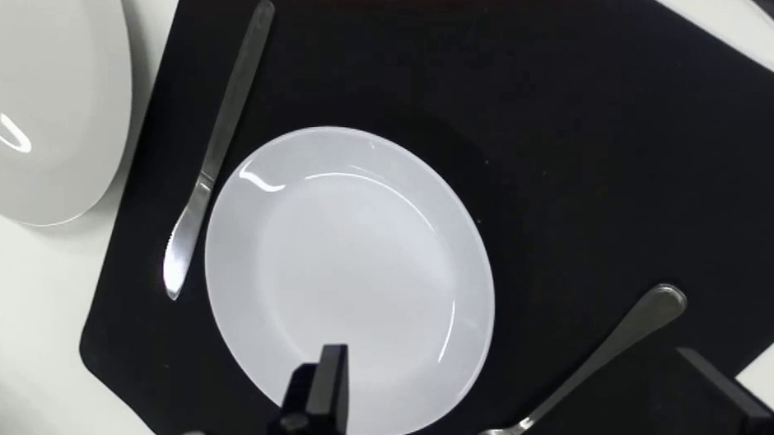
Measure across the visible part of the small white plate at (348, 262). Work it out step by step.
Real span ≈ 18.7 cm
Opposite edges: (211, 217), (489, 342)
Apparent span = √((489 − 211)² + (342 − 217)²) = 305 px
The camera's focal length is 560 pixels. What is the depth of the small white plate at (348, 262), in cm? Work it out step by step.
Distance from the camera = focal length × real span ÷ apparent span = 560 × 18.7 ÷ 305 = 34.3 cm
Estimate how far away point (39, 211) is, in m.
0.419
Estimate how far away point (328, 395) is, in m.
0.128
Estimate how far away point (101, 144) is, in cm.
38.1
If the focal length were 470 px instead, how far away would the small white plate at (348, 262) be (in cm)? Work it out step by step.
Distance from the camera = focal length × real span ÷ apparent span = 470 × 18.7 ÷ 305 = 28.8 cm
